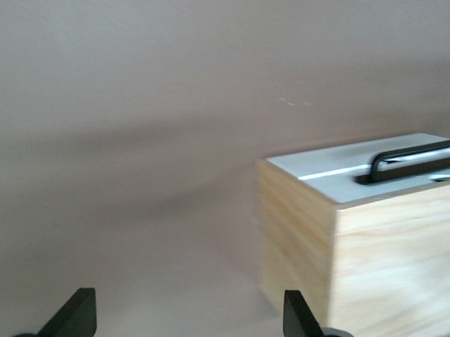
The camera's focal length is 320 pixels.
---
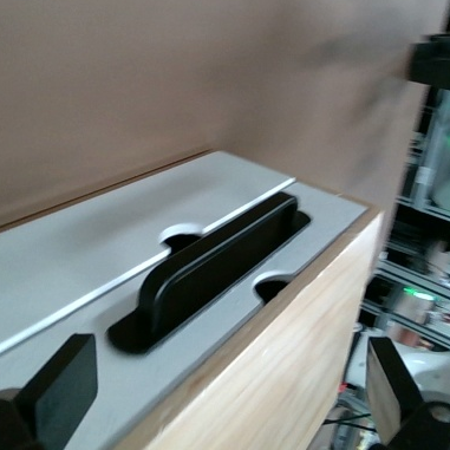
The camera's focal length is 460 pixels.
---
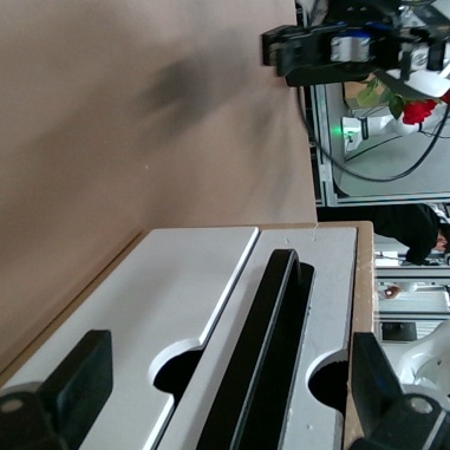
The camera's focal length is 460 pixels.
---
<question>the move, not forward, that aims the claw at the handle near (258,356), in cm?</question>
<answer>right 0.9cm / down 2.3cm</answer>
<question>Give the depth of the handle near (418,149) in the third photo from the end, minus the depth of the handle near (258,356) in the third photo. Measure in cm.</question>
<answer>19.7cm</answer>
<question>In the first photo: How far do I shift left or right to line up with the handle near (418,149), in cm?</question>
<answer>right 27.2cm</answer>
